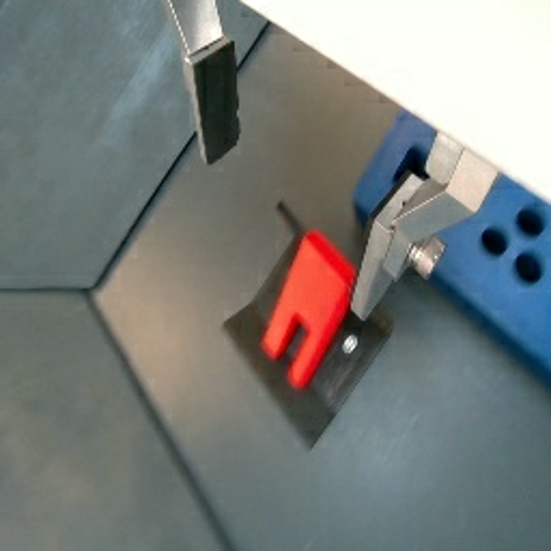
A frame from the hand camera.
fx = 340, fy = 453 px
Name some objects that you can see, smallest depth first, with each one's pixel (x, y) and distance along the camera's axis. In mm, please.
- blue plastic block: [496, 263], 252 mm
- red plastic part: [315, 298], 275 mm
- black square plate: [358, 343], 317 mm

